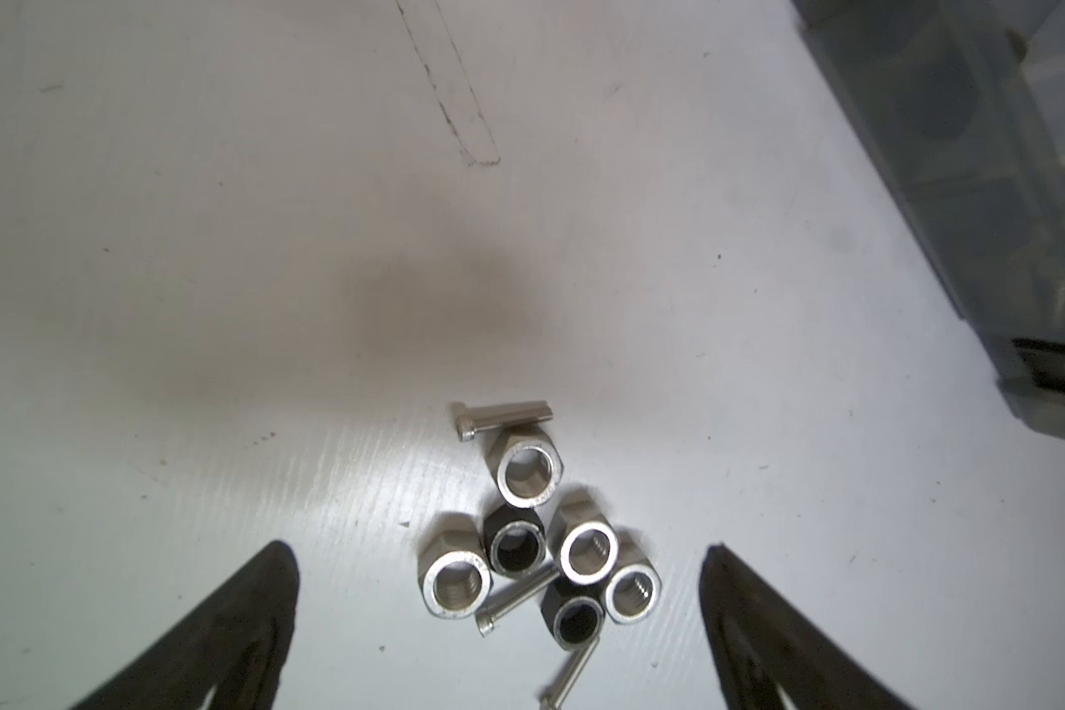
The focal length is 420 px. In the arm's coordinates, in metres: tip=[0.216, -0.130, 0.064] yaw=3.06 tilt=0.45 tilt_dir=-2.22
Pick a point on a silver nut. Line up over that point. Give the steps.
Silver nut: pixel (452, 566)
Going straight down, the gripper lands at: (454, 466)
Gap right in the image ≈ -0.001 m
Gap up in the image ≈ -0.031 m
Image right, in the arm's axes = (cos(yaw), sin(yaw)) = (cos(3.06), sin(3.06)) = (-0.997, 0.082)
Image up, in the arm's axes = (-sin(yaw), cos(yaw)) = (-0.082, -0.997)
Move = gap right × image right + gap up × image up = -0.001 × (-0.997, 0.082) + (-0.031) × (-0.082, -0.997) = (0.004, 0.031) m
Target = tip + move = (0.216, -0.130) + (0.004, 0.031) = (0.220, -0.099) m
Length of the move = √(0.004² + 0.031²) = 0.031 m
Lined up to begin with (within 0.02 m)? 0.031 ≥ 0.02, so no
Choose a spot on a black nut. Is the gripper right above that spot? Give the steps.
Black nut: pixel (515, 540)
Going straight down, the gripper lands at: (454, 466)
Gap right in the image ≈ 0.022 m
Gap up in the image ≈ -0.028 m
Image right, in the arm's axes = (cos(yaw), sin(yaw)) = (cos(3.06), sin(3.06)) = (-0.997, 0.082)
Image up, in the arm's axes = (-sin(yaw), cos(yaw)) = (-0.082, -0.997)
Move = gap right × image right + gap up × image up = 0.022 × (-0.997, 0.082) + (-0.028) × (-0.082, -0.997) = (-0.020, 0.030) m
Target = tip + move = (0.216, -0.130) + (-0.020, 0.030) = (0.196, -0.100) m
Length of the move = √((-0.020)² + 0.030²) = 0.036 m
Lined up (within 0.02 m)? 0.036 ≥ 0.02, so no
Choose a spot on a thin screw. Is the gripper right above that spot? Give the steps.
Thin screw: pixel (482, 419)
Going straight down, the gripper lands at: (454, 466)
Gap right in the image ≈ 0.010 m
Gap up in the image ≈ 0.016 m
Image right, in the arm's axes = (cos(yaw), sin(yaw)) = (cos(3.06), sin(3.06)) = (-0.997, 0.082)
Image up, in the arm's axes = (-sin(yaw), cos(yaw)) = (-0.082, -0.997)
Move = gap right × image right + gap up × image up = 0.010 × (-0.997, 0.082) + 0.016 × (-0.082, -0.997) = (-0.011, -0.015) m
Target = tip + move = (0.216, -0.130) + (-0.011, -0.015) = (0.205, -0.145) m
Length of the move = √((-0.011)² + (-0.015)²) = 0.019 m
Lined up (within 0.02 m)? 0.019 < 0.02, so yes
